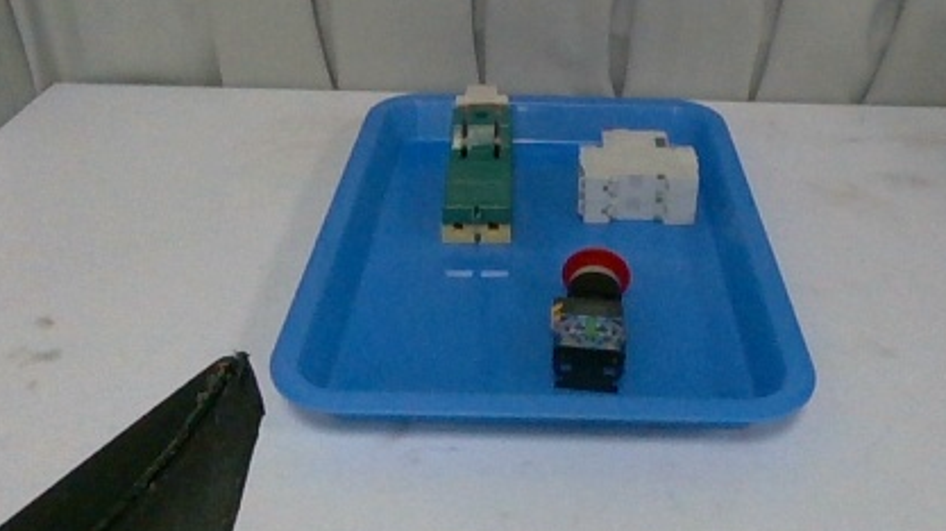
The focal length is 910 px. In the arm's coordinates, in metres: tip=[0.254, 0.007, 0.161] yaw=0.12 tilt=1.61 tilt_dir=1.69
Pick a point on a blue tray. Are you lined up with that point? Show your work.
Blue tray: at (407, 325)
Going straight down, the gripper lands: below the image
Offset right in the image ≈ -0.071 m
Offset up in the image ≈ 0.329 m
Image right, in the arm's axes = (cos(yaw), sin(yaw)) = (cos(0.12), sin(0.12)) = (0.993, 0.120)
Image up, in the arm's axes = (-sin(yaw), cos(yaw)) = (-0.120, 0.993)
Move = offset right × image right + offset up × image up = -0.071 × (0.993, 0.120) + 0.329 × (-0.120, 0.993) = (-0.110, 0.318) m
Goal = tip + move = (0.254, 0.007) + (-0.110, 0.318) = (0.144, 0.325) m
Length of the move = √((-0.110)² + 0.318²) = 0.336 m
Lined up (within 0.02 m)? 0.336 ≥ 0.02, so no
